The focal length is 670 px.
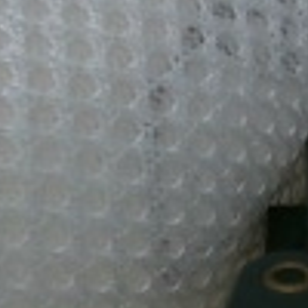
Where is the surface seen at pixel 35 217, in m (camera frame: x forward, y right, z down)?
(0.085, -0.013, 0.007)

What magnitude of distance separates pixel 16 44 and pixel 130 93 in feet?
0.05

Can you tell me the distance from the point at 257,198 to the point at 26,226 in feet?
0.10

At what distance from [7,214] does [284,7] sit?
43 millimetres

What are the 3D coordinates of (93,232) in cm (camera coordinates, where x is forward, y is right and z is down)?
(8.7, -0.7, 1.0)

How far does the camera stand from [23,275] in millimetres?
86

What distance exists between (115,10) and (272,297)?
0.127 ft

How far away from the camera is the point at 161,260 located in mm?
91

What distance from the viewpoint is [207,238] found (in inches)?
3.64

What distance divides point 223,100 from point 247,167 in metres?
0.01

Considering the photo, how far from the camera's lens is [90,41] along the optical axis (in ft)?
0.27

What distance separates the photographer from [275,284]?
0.07m

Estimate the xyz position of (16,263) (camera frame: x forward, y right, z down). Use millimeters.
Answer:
(86, -16, 13)

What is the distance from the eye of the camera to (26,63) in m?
0.08

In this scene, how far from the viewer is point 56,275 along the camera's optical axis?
0.09 metres

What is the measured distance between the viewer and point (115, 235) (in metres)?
0.09

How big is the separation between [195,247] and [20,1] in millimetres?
38

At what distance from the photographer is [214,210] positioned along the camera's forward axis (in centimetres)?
9.1
